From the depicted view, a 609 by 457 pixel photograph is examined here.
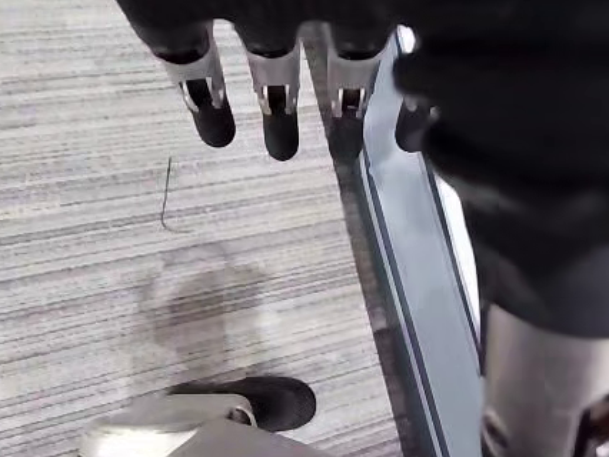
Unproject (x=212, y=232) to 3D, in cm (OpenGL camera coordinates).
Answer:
(-12.2, -0.6, -58.8)

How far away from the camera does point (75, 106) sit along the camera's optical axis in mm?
603

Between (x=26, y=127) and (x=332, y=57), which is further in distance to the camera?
(x=26, y=127)

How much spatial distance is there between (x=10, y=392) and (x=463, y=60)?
607 millimetres

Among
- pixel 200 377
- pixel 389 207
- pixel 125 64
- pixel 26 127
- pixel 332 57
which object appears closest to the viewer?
pixel 332 57

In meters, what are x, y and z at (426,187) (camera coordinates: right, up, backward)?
(0.145, 0.048, -0.509)

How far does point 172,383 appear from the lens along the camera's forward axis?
53.0 cm

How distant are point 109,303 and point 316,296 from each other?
10.23 inches

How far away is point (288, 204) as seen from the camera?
61.4 centimetres

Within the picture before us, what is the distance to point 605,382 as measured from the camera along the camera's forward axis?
0.247 feet

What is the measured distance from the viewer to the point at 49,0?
63.6 cm

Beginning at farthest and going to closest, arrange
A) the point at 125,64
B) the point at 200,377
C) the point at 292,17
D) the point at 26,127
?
the point at 125,64
the point at 26,127
the point at 200,377
the point at 292,17

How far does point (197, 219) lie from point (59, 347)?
22.3cm

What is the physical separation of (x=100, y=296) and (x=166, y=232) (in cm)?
11.1

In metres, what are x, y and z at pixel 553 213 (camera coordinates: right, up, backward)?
(0.037, 0.002, -0.063)

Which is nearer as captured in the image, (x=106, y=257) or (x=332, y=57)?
(x=332, y=57)

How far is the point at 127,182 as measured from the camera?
588 millimetres

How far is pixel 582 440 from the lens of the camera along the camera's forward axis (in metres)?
0.083

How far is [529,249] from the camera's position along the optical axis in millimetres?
69

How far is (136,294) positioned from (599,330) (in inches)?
21.71

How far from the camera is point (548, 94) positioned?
2.23 inches

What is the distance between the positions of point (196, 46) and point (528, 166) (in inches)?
3.55

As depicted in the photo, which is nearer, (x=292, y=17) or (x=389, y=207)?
(x=292, y=17)
